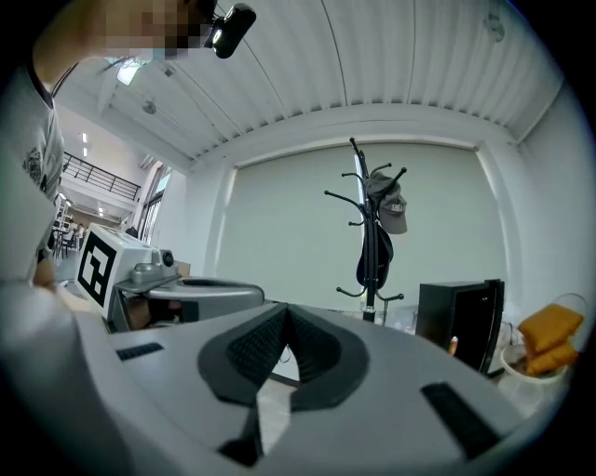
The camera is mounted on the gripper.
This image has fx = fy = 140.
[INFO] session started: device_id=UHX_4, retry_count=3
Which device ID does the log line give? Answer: The device ID in the log line is UHX_4.
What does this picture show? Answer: It is a fisheye view from a gripper in a bright white room, with a black coat stand, a small black cabinet or fridge and a person leaning in at the left.
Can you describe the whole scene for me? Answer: A grey gripper with dark, textured fingers fills the foreground of a round, wide-angle view. Behind it, a black coat stand holding hats stands in front of a large pale panel, with a black box-like unit and orange cushion-like items in a white container to the right. On the left, a person leans in near a white box with a black-and-white square marker, and a railing is visible in the space beyond.
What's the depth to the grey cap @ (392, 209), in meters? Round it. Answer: 0.5
